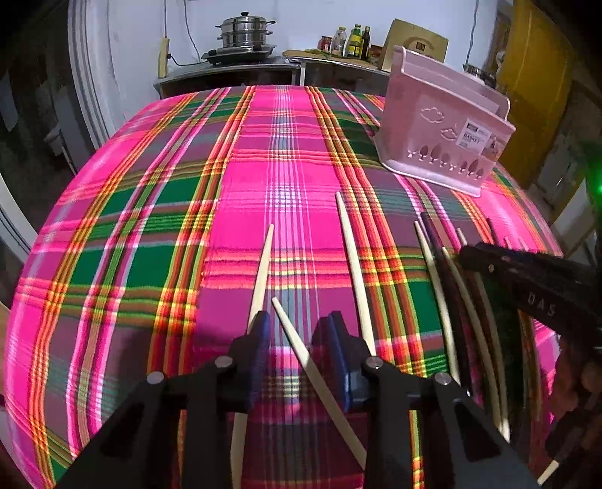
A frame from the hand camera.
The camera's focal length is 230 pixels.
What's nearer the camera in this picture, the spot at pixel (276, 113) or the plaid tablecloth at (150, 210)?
the plaid tablecloth at (150, 210)

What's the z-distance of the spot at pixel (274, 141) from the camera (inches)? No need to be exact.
10 in

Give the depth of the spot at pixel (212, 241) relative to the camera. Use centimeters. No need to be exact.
15 cm

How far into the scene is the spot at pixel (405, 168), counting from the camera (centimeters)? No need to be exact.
22 cm

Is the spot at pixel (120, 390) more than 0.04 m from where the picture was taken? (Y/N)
Y

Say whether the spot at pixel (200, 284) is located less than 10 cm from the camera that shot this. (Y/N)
N

